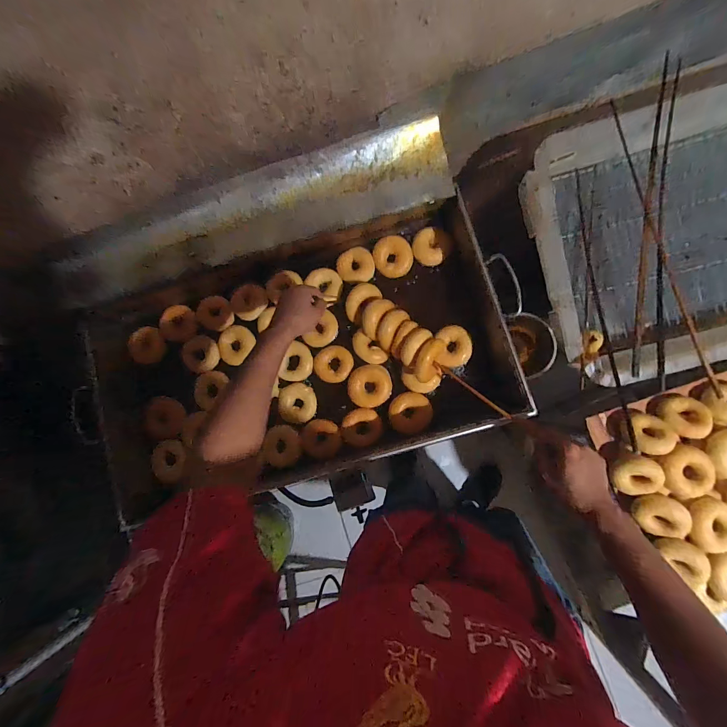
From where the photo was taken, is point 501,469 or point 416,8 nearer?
point 416,8

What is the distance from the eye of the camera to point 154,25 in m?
0.396

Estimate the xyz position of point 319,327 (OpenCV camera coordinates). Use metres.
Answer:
(-0.100, -0.082, 0.771)

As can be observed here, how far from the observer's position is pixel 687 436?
0.681 metres

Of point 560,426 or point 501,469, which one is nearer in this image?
point 560,426

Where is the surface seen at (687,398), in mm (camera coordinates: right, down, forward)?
(653, 71, 688)

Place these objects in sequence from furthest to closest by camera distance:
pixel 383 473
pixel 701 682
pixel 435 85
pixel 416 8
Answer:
1. pixel 383 473
2. pixel 435 85
3. pixel 416 8
4. pixel 701 682

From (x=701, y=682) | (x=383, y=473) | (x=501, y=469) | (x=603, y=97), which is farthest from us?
(x=501, y=469)

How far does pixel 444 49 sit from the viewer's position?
52.6 centimetres

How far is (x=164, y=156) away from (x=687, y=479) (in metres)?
1.089

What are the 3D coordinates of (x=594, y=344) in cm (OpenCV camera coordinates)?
(47.6, -4.0, 70.4)

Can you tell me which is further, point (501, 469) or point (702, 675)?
point (501, 469)

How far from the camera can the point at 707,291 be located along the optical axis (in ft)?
2.332

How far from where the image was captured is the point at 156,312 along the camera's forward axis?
2.799 feet

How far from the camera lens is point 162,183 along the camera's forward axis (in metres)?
0.601

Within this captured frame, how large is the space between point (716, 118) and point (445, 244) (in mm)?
563

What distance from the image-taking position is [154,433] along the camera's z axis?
0.730m

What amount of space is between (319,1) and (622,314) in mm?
746

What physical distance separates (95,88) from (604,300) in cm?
93.5

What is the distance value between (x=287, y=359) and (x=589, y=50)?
0.808 meters

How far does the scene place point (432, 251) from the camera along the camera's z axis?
759 millimetres

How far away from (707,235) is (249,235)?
959mm

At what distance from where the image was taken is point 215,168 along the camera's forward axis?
1.994 ft
